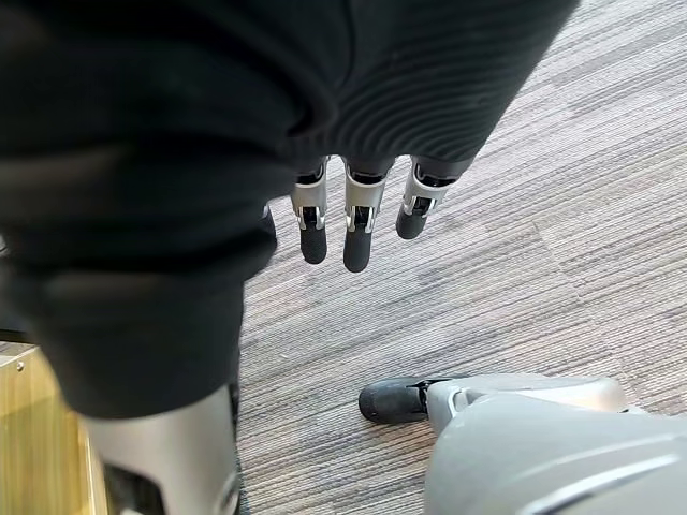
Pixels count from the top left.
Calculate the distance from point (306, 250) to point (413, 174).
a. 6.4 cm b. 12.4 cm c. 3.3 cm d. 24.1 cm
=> a.
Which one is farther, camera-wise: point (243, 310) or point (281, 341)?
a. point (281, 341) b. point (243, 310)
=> a.
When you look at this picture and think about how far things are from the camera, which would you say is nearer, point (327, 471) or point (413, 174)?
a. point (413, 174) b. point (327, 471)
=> a.
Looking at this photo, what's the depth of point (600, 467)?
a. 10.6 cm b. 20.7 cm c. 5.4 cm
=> a.
